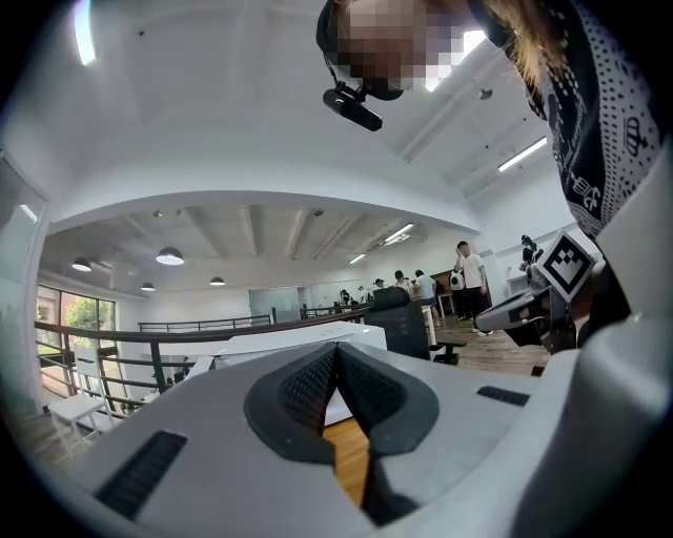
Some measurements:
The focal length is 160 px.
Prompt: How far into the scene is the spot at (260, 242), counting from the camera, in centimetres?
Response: The spot at (260, 242) sits about 459.5 cm away.

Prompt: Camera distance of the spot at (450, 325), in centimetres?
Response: About 320.6 cm from the camera.

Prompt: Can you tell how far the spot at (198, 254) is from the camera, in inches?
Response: Roughly 160.2 in from the viewpoint.

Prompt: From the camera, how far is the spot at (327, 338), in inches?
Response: The camera is 14.8 in from the spot at (327, 338).

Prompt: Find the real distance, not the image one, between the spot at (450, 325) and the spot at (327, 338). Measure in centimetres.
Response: My estimate is 412.0 cm.

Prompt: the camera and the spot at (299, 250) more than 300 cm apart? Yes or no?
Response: yes

